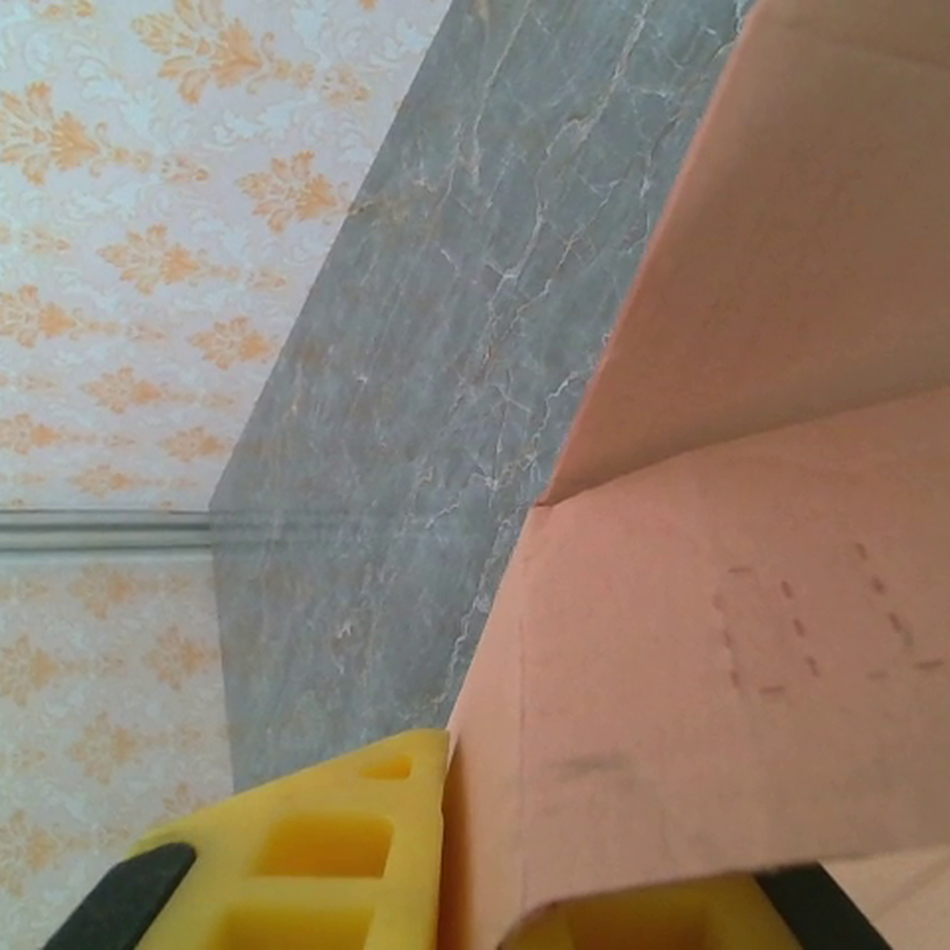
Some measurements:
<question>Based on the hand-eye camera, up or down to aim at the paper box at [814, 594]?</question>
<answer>up</answer>
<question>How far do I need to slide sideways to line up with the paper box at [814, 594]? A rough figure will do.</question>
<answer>1 inch right</answer>
